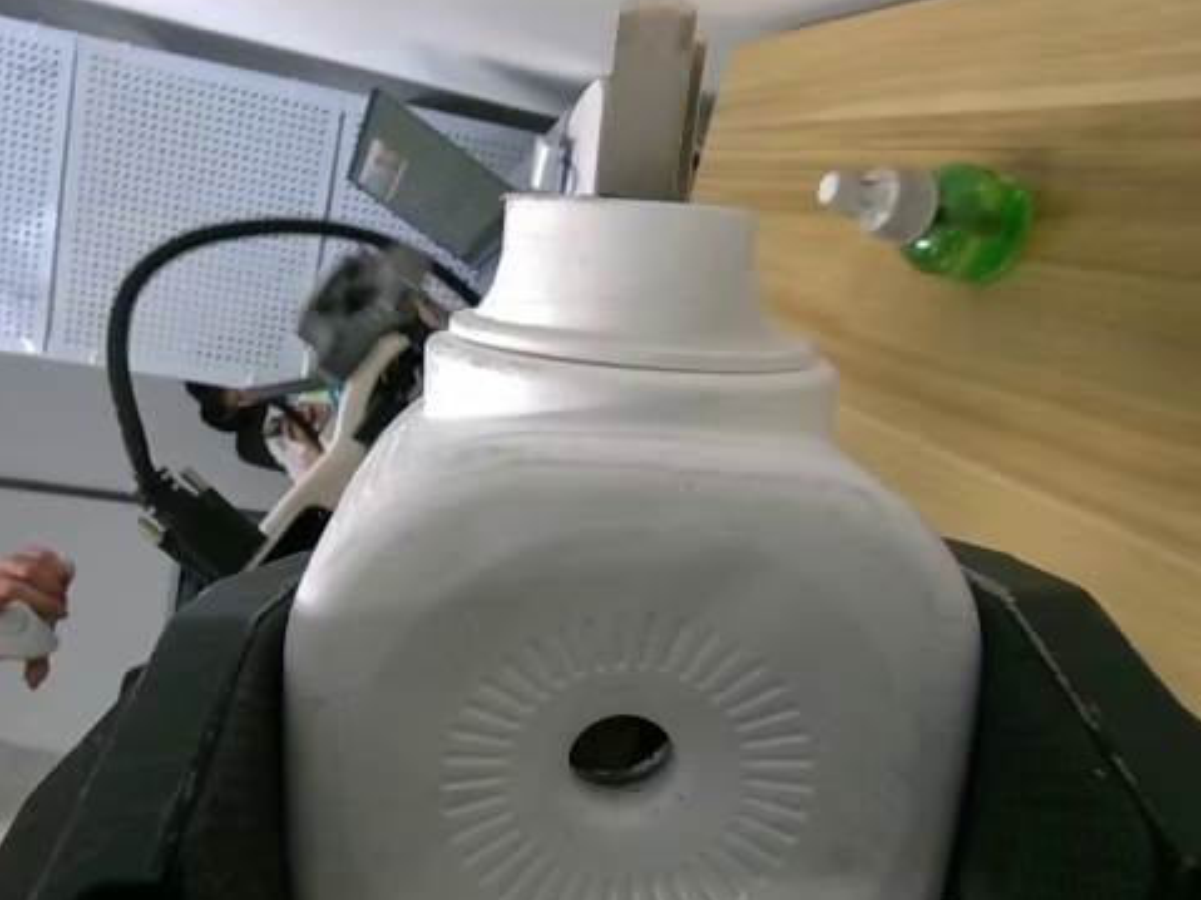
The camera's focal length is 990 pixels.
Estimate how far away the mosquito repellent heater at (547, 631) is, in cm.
7.6
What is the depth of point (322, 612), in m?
0.073
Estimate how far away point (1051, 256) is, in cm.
35.8
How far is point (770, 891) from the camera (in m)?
0.079
